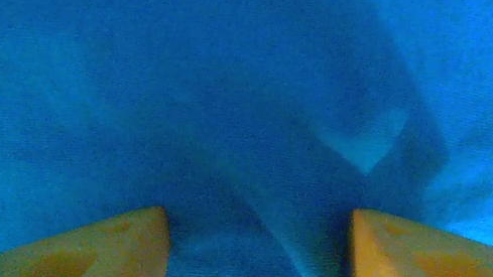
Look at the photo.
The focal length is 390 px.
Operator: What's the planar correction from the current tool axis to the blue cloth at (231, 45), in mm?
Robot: 5 to the left / 42 up
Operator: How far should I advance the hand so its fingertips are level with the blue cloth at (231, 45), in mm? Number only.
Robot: 10
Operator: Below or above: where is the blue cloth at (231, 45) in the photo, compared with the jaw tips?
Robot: Above
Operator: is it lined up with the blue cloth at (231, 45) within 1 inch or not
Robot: No
